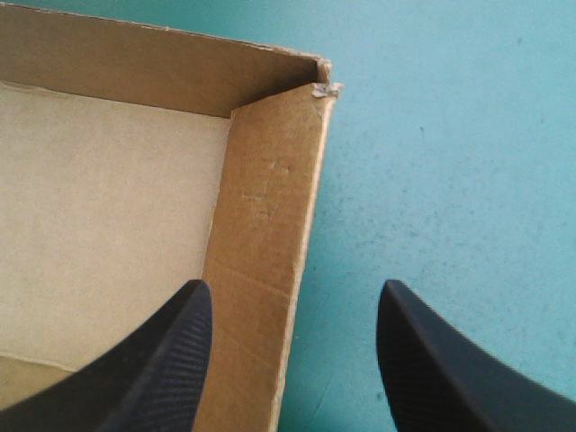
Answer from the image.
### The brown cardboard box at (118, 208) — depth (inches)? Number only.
10.9

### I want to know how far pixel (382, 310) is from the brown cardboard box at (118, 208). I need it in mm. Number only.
209

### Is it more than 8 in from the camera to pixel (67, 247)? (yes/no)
Yes.

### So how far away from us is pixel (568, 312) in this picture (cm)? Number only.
27.7

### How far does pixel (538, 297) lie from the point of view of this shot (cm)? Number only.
27.9

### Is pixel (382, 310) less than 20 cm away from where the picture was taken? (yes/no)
Yes.

